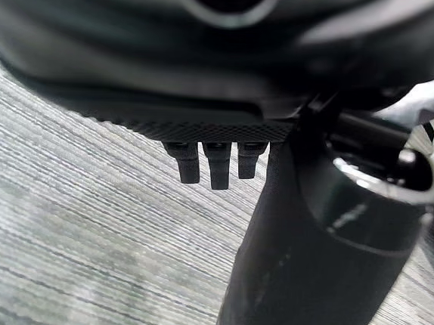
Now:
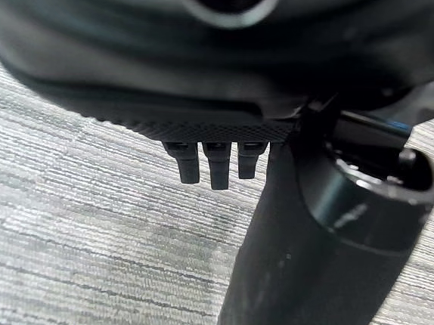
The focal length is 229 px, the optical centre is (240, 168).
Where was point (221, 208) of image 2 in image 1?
[119, 195]
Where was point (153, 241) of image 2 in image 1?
[28, 212]
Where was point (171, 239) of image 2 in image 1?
[49, 214]
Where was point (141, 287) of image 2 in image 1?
out of view
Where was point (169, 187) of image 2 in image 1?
[67, 163]
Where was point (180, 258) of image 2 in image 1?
[53, 235]
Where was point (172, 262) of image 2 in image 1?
[42, 236]
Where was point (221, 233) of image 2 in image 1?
[108, 219]
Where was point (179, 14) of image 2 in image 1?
on the gripper
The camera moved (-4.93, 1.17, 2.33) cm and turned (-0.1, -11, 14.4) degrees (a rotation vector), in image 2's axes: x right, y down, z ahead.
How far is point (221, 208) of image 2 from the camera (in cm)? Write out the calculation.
In image 1: (119, 195)
Lens distortion: small
Corrected for the turn = (119, 195) rotated by (0.1, 11, -14.4) degrees = (180, 214)
Disparity in x = 180 - 221 = -41 px
Pixels from centre = 180 - 240 = -60 px
Depth = (focal length * move right - pixels from centre * move ahead) / disparity = (229 * (-4.93) - (-60) * 2.33) / (-41) = (-1128.97 - (-139.8)) / (-41) = -989.17 / (-41) = 24.1 cm
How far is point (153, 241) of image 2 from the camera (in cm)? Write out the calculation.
In image 1: (28, 212)
Lens distortion: small
Corrected for the turn = (28, 212) rotated by (0.1, 11, -14.4) degrees = (112, 245)
Disparity in x = 112 - 153 = -41 px
Pixels from centre = 112 - 240 = -128 px
Depth = (focal length * move right - pixels from centre * move ahead) / disparity = (229 * (-4.93) - (-128) * 2.33) / (-41) = (-1128.97 - (-298.24)) / (-41) = -830.73 / (-41) = 20.3 cm
